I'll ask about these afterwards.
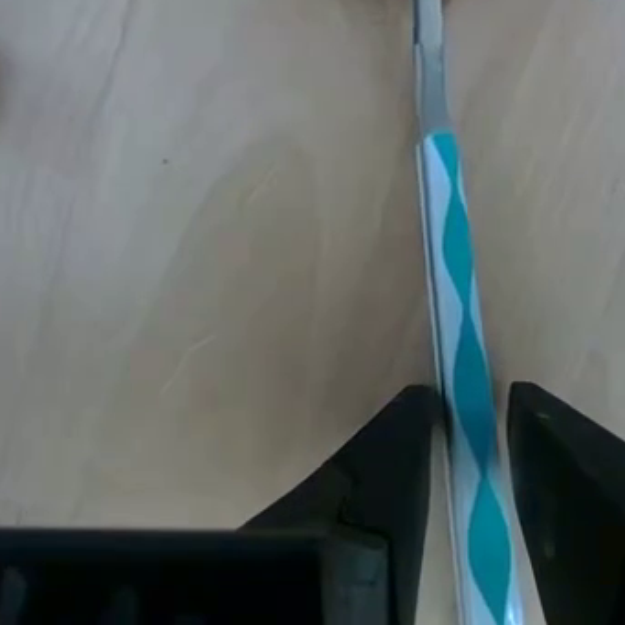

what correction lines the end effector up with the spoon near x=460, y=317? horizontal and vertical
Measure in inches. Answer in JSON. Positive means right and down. {"right_in": 0.0, "down_in": -0.7}
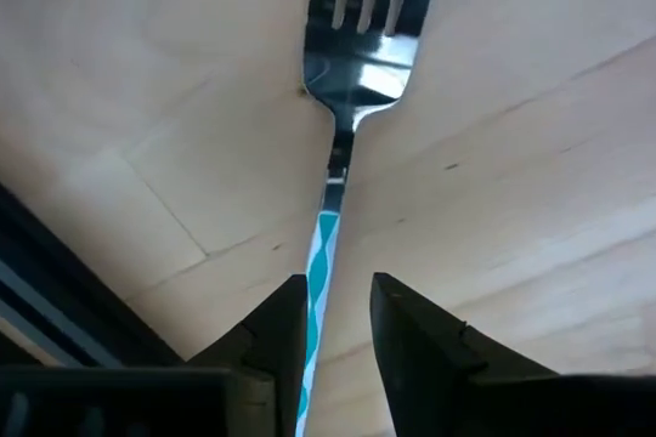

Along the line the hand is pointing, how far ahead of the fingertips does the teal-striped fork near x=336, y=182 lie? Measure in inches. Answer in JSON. {"value_in": 0.9}
